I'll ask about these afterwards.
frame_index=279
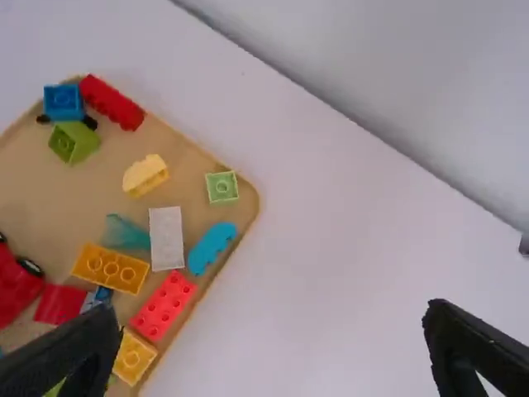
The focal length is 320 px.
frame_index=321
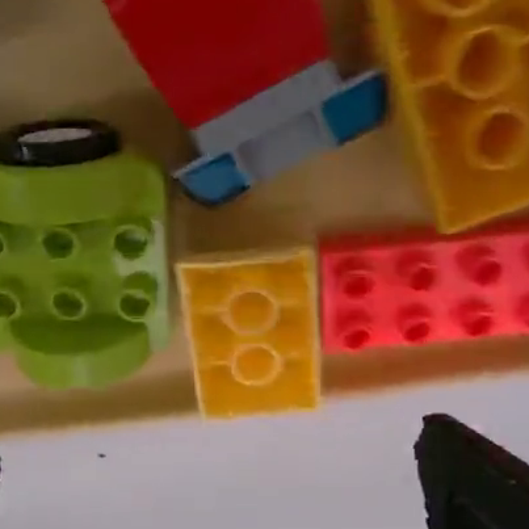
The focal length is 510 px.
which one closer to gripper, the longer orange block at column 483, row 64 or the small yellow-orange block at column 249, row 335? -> The small yellow-orange block.
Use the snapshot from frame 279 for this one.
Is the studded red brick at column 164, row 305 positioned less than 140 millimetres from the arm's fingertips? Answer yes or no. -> No.
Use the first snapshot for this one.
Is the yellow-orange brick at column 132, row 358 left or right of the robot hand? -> Left.
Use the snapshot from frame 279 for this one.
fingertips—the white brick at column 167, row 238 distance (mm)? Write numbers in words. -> Two hundred fifty-nine millimetres.
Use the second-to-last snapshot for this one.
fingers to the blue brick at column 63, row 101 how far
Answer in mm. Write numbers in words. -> Three hundred fifty millimetres.
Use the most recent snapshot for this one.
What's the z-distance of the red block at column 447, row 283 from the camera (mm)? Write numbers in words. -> One hundred thirty-two millimetres.
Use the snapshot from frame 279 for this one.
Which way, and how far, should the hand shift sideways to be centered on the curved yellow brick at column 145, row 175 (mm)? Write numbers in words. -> Left one hundred twenty-seven millimetres.
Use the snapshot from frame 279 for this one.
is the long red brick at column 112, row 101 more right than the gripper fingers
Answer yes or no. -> No.
